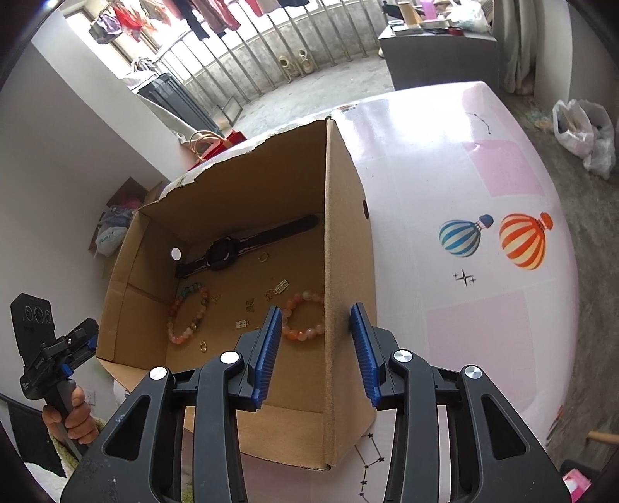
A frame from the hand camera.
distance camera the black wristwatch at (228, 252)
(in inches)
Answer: approx. 11.0 inches
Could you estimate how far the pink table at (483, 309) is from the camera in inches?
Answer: approx. 5.7 inches
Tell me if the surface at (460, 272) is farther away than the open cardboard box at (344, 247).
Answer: yes
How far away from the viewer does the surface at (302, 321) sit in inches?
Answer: approx. 8.3 inches
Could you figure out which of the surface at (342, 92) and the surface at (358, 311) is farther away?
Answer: the surface at (342, 92)
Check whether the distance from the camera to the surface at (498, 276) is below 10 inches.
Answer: yes
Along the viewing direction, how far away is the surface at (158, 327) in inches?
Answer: approx. 10.8 inches
